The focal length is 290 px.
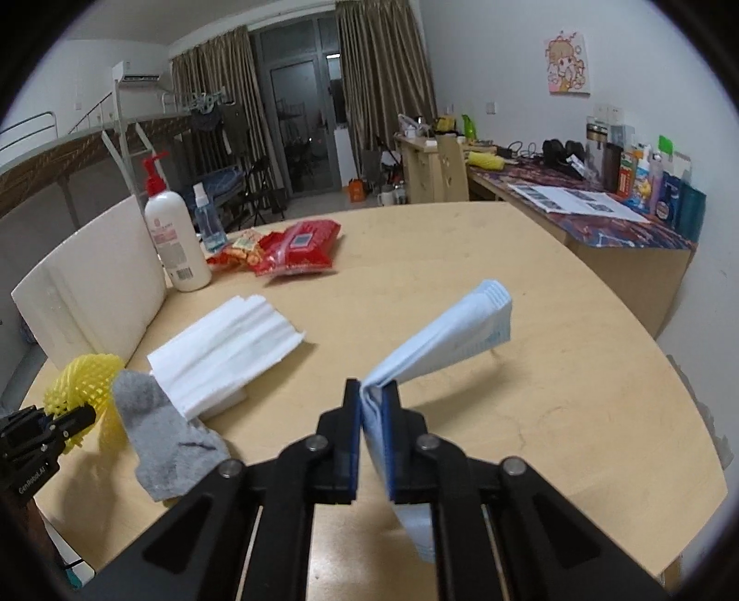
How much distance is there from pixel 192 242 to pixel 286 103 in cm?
370.8

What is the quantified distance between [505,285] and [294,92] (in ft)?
12.732

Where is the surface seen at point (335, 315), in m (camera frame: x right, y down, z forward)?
(-0.033, 0.000, 0.261)

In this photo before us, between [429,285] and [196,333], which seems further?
[429,285]

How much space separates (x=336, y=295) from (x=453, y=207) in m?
0.309

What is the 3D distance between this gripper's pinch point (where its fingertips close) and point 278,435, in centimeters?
8.4

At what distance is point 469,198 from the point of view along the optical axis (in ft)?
2.600

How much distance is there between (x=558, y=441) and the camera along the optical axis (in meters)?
0.135

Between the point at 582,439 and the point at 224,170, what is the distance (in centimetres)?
395.0

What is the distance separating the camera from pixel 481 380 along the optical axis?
184 millimetres

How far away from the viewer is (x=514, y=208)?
0.453 meters

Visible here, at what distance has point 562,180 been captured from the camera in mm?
658

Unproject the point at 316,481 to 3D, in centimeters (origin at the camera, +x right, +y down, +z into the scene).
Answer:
(-1.5, 4.5, 6.6)

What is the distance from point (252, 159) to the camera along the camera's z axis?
3.017 m

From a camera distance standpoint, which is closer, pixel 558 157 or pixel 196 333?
pixel 196 333

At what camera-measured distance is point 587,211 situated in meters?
0.432

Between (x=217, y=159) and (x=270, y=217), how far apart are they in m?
1.314

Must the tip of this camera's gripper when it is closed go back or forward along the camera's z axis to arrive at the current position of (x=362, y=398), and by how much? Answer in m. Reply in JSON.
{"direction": "back", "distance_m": 0.018}

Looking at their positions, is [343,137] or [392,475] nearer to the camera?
[392,475]

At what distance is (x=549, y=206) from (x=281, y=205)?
10.441 feet

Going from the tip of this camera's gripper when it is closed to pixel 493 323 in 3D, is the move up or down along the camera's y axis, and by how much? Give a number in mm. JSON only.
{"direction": "up", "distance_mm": 32}

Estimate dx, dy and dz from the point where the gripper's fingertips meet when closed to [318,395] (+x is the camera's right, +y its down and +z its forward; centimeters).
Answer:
(-3.7, 2.0, 6.2)

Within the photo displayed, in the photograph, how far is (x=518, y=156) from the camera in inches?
39.22

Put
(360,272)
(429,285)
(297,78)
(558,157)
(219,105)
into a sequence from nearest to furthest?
(429,285)
(360,272)
(558,157)
(219,105)
(297,78)

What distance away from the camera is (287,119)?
291.8 cm

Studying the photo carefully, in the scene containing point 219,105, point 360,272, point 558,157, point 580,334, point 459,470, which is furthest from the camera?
point 219,105

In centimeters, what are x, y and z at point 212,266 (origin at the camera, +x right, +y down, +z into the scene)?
(-23.5, -7.1, 37.1)
